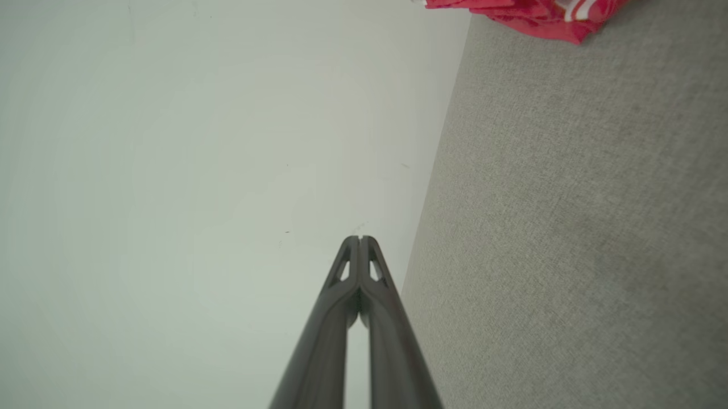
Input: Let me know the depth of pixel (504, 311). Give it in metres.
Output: 0.192
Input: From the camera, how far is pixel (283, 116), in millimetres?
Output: 536
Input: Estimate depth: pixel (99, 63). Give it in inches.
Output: 19.3
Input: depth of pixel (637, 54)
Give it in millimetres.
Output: 113
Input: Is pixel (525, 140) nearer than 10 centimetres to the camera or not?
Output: no
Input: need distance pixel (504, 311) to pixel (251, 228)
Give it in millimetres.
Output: 588
